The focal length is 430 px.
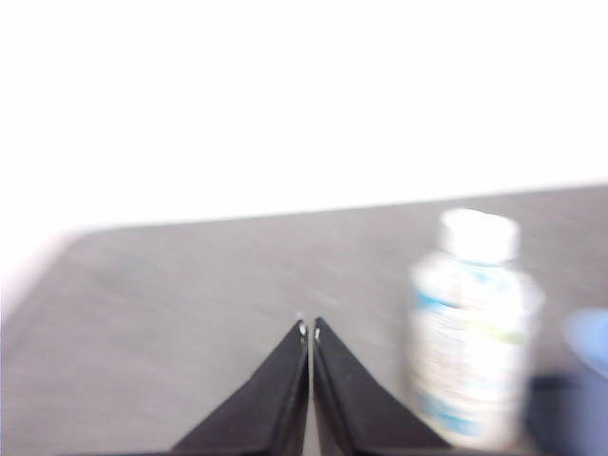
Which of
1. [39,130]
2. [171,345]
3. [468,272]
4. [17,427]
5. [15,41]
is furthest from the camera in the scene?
[39,130]

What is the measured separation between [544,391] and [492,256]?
0.23m

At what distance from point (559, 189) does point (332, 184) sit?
1.328 feet

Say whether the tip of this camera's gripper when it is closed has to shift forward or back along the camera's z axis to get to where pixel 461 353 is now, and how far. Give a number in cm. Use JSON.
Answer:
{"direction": "forward", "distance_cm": 14.3}

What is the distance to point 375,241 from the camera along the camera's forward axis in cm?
64.6

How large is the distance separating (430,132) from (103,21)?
498 mm

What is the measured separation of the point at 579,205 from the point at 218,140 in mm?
591

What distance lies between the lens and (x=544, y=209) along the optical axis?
27.70 inches

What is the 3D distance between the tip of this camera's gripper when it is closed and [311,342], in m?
0.003

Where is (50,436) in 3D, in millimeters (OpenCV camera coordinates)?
(-229, 183, 380)

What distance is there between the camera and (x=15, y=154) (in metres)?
0.65

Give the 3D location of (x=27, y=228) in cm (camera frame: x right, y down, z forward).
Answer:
(-46.2, 0.0, 70.6)

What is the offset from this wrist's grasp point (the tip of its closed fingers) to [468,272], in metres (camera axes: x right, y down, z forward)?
(0.091, -0.004, 0.130)

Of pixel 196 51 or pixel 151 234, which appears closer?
pixel 196 51

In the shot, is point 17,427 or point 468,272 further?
point 17,427

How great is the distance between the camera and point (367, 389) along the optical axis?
0.08 metres

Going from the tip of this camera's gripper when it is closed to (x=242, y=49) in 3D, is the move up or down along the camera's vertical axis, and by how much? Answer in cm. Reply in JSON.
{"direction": "up", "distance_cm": 28.2}

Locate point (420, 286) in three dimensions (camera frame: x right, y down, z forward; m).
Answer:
(0.070, 0.037, 0.275)

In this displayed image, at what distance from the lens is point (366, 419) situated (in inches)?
2.90

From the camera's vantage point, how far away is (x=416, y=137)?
0.70m

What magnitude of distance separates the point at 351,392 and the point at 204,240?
0.62 metres

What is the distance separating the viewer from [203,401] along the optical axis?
406 millimetres

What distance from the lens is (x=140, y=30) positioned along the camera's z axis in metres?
0.58

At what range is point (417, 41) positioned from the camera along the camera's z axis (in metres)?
0.62

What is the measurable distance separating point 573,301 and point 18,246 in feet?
2.64

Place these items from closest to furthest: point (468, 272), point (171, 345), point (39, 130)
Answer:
point (468, 272) < point (171, 345) < point (39, 130)
